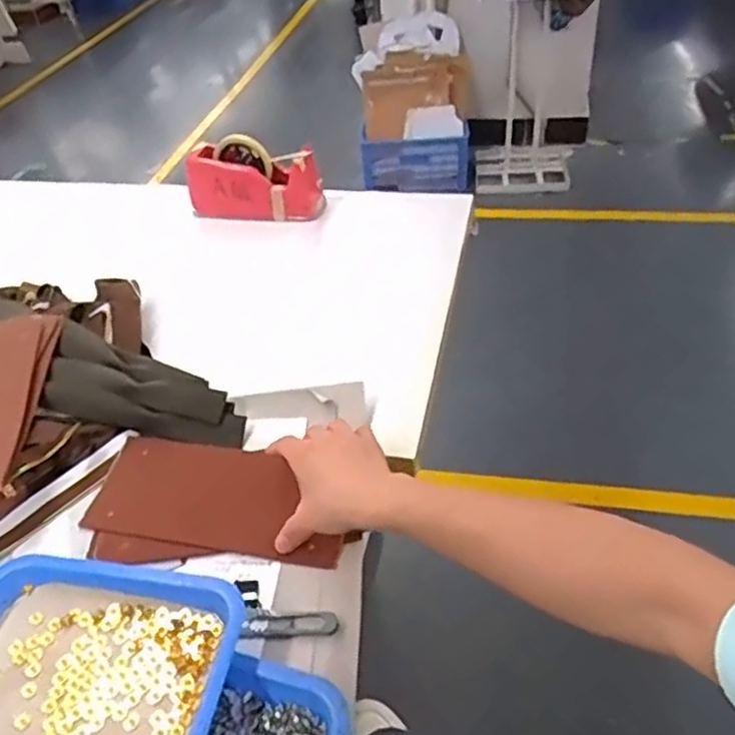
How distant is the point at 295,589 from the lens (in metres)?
0.588

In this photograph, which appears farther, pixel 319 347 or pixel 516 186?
pixel 516 186

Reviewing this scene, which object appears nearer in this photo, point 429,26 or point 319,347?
point 319,347

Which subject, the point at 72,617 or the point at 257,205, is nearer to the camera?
the point at 72,617

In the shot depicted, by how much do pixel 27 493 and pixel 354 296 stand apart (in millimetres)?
603

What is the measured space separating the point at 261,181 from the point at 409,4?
4.967ft

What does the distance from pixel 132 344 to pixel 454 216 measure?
0.496m

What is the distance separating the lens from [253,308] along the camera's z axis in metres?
1.097

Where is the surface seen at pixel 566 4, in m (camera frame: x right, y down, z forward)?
(0.583, -1.064, 1.991)

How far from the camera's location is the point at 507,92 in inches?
89.32

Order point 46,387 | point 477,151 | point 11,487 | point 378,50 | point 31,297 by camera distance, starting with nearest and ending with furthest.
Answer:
point 11,487 < point 46,387 < point 31,297 < point 378,50 < point 477,151

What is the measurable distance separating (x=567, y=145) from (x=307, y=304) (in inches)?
65.34

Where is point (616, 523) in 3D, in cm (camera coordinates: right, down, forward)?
(16.5, 10.3, 45.0)

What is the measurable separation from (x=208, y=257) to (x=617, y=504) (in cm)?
96.4

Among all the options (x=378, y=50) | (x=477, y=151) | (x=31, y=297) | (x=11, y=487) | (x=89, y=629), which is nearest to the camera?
(x=89, y=629)

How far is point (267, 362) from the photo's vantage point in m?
1.133

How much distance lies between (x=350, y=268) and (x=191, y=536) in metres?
0.573

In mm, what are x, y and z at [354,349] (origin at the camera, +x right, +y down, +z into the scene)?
(-21, -30, 1166)

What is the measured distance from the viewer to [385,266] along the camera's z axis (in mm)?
1089

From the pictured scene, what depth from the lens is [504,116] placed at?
2.340 m

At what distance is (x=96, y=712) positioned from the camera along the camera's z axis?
0.492 meters

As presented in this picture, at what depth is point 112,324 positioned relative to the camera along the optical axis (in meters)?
0.813

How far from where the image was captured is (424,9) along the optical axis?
2.194m
